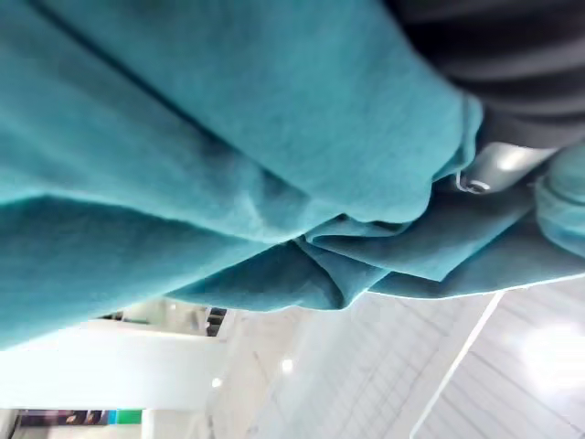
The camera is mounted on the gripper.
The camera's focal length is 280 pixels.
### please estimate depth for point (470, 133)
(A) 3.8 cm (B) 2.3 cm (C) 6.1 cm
C

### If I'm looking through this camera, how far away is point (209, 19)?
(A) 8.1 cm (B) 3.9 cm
B

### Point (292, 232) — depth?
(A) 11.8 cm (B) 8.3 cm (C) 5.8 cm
C

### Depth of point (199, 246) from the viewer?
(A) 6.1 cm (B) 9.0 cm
A

